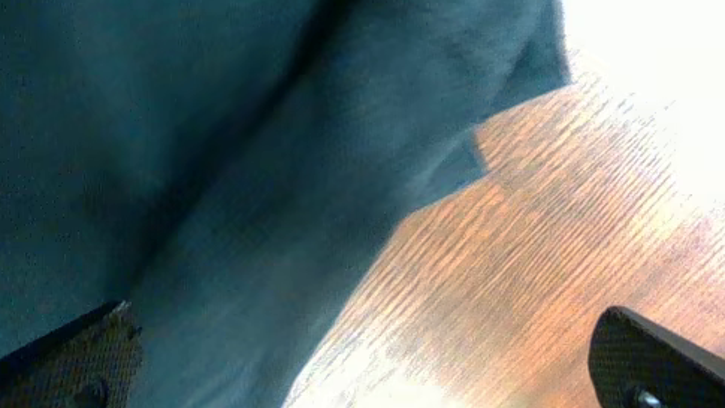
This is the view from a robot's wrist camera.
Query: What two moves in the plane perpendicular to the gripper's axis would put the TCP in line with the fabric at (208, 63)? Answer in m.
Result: 0.042 meters to the left and 0.039 meters up
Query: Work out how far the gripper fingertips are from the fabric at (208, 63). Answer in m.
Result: 0.079 meters
